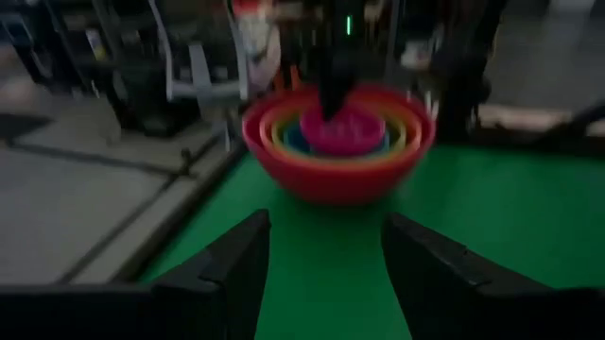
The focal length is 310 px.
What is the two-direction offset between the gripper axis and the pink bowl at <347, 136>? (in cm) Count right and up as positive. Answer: [5.0, -4.6]
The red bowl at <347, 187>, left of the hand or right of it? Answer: right
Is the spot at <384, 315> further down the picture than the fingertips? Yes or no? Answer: Yes
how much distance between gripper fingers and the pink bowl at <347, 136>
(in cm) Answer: 34.4
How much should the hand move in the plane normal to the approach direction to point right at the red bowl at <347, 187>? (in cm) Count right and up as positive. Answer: [3.9, -8.2]
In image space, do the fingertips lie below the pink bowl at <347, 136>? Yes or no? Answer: Yes
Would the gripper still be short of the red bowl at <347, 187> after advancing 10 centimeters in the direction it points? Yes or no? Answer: Yes
